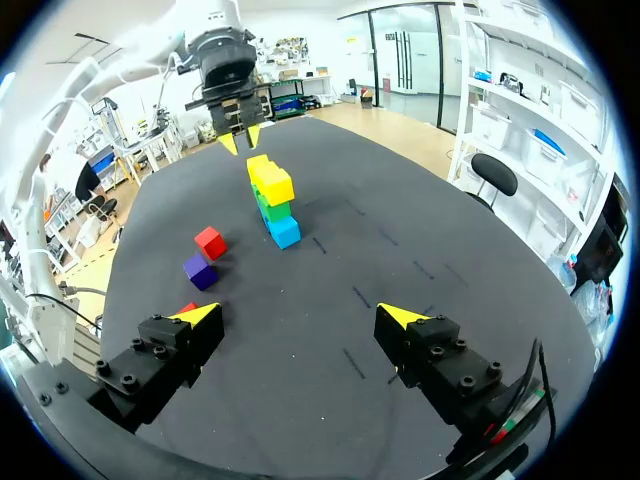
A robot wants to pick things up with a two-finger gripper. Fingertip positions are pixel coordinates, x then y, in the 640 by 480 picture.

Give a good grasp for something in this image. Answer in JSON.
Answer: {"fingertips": [[245, 202], [297, 181]]}

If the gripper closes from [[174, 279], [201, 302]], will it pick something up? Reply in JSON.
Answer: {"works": false, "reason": "slips"}

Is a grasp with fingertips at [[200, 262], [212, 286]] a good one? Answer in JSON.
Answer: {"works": true}

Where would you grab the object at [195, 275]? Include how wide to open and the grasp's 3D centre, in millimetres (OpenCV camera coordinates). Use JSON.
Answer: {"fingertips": [[188, 286], [218, 264]], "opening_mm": 52, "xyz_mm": [-133, 55, 247]}

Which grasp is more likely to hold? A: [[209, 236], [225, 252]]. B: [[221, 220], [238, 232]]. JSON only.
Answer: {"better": "A", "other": "misses"}

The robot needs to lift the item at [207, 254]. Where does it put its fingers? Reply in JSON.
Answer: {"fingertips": [[194, 243], [239, 241]]}

